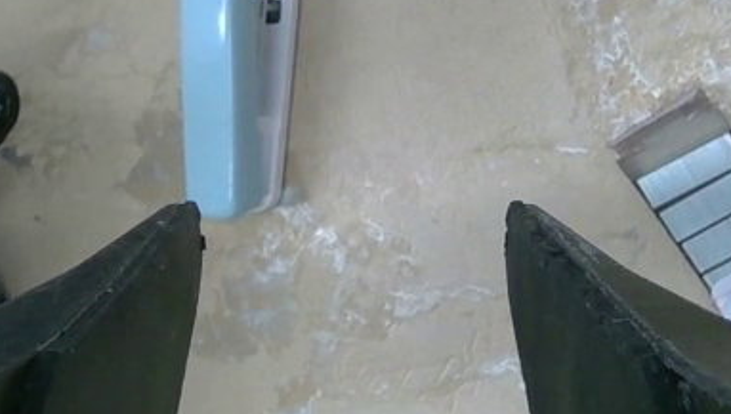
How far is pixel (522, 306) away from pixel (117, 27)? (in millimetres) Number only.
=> 333
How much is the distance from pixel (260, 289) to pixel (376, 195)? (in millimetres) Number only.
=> 74
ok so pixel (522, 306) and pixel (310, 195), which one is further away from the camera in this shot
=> pixel (310, 195)
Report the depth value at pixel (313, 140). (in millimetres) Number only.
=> 369
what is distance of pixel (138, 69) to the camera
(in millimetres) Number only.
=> 407
